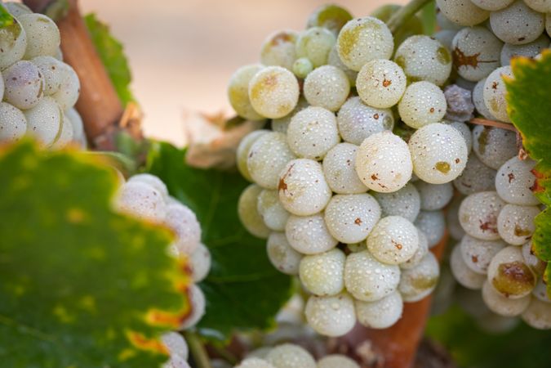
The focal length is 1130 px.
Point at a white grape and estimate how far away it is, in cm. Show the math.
Position in the image: (384, 162)
Edges: (379, 132), (389, 191)
Apparent span = √((389 - 379)² + (191 - 132)²) = 60 px
True span ≈ 1.5 cm
Depth = focal length · true span / apparent span = 1130 · 1.5 / 60 = 28.2 cm
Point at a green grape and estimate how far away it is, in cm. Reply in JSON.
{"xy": [315, 45], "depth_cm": 30.3}
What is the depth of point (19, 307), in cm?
24.2
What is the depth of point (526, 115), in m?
0.262
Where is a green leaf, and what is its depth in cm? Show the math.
Position in the image: (228, 246)
Edges: (166, 143), (260, 328)
Apparent span = √((260 - 166)² + (328 - 143)²) = 208 px
True span ≈ 6.5 cm
Depth = focal length · true span / apparent span = 1130 · 6.5 / 208 = 35.3 cm
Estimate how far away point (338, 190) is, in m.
0.289
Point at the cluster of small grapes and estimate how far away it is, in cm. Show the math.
Position in the image: (341, 174)
Edges: (339, 7), (363, 324)
Apparent span = √((363 - 339)² + (324 - 7)²) = 318 px
True span ≈ 8.2 cm
Depth = focal length · true span / apparent span = 1130 · 8.2 / 318 = 29.1 cm
